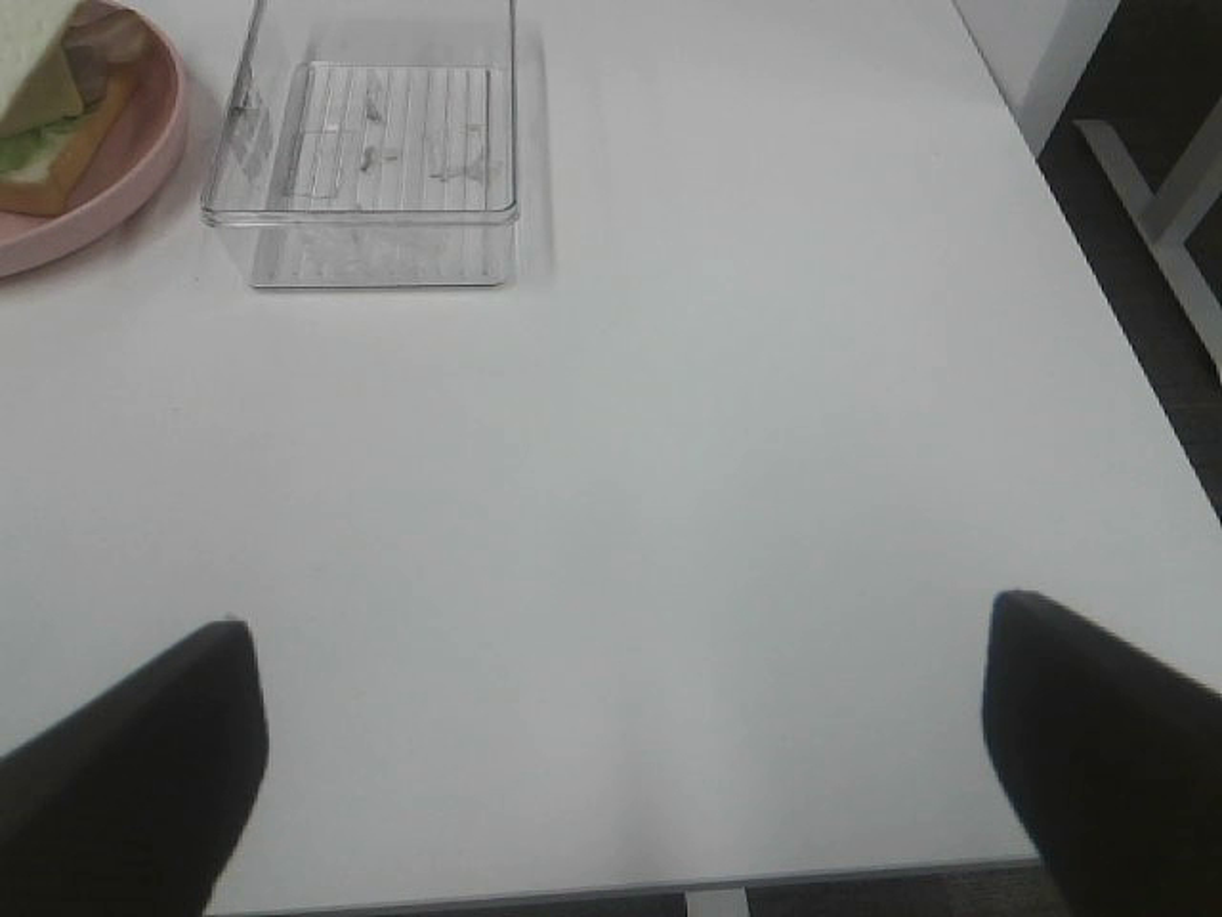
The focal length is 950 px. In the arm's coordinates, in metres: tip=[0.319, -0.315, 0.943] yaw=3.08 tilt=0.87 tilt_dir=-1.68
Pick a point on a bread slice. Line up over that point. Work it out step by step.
Bread slice: pixel (35, 190)
Going straight down, the gripper lands at: (559, 842)
Offset right in the image ≈ -0.241 m
Offset up in the image ≈ 0.276 m
Image right, in the arm's axes = (cos(yaw), sin(yaw)) = (cos(3.08), sin(3.08)) = (-0.998, 0.062)
Image up, in the arm's axes = (-sin(yaw), cos(yaw)) = (-0.062, -0.998)
Move = offset right * image right + offset up * image up = -0.241 * (-0.998, 0.062) + 0.276 * (-0.062, -0.998) = (0.223, -0.290) m
New position = tip + move = (0.319, -0.315) + (0.223, -0.290) = (0.542, -0.605) m
Length of the move = sqrt(0.223^2 + (-0.290)^2) = 0.366 m
Lined up before moving (within 0.02 m)? 0.366 >= 0.02, so no
